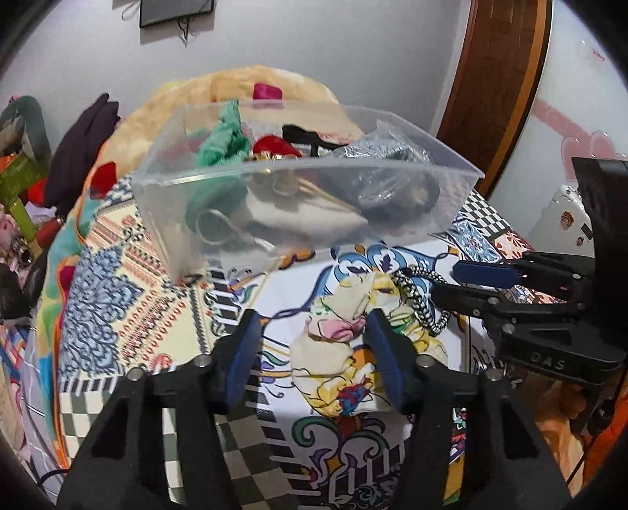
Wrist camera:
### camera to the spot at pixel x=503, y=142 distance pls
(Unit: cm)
82.9 cm

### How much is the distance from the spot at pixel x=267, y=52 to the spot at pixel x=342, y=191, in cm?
143.1 cm

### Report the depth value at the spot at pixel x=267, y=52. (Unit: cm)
100.1 cm

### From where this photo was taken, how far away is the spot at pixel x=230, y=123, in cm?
16.0 cm

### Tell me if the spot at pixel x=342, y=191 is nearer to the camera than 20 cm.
yes

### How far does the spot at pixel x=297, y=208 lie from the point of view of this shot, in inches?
5.3 in

